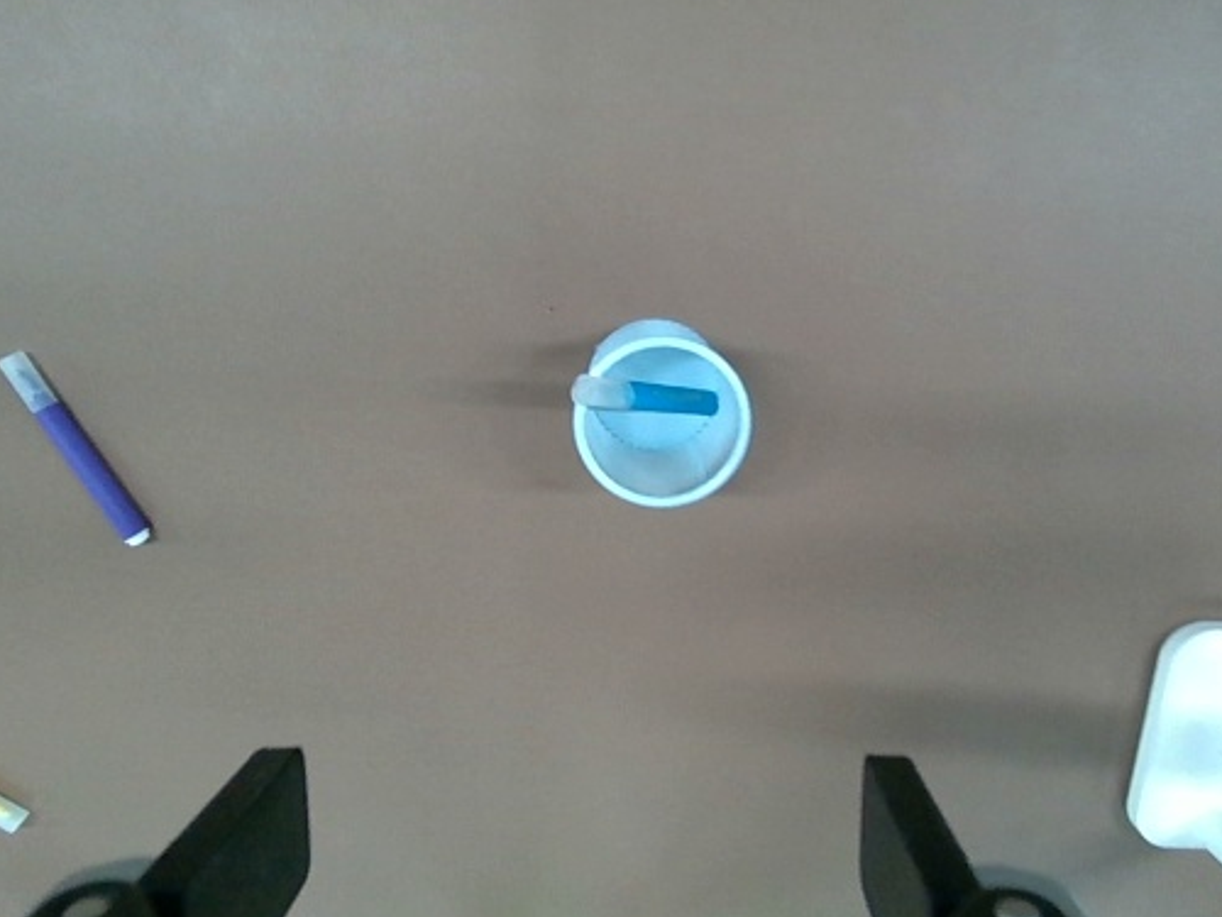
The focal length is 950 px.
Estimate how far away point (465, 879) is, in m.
0.663
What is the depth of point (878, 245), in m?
0.563
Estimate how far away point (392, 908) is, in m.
0.667
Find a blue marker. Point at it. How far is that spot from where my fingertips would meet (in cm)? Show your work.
Where the fingertips would meet: at (593, 778), depth: about 16.4 cm
Blue marker: at (45, 404), depth: about 55.8 cm
Ahead = object depth - fingertip depth = 55.8 - 16.4 = 39.4 cm
Right of the fingertips: about -35.3 cm
Down from the fingertips: about -7.7 cm
Total distance = sqrt(ahead^2 + right^2 + down^2) = sqrt(39.4^2 + (-35.3)^2 + (-7.7)^2) = 53.5 cm
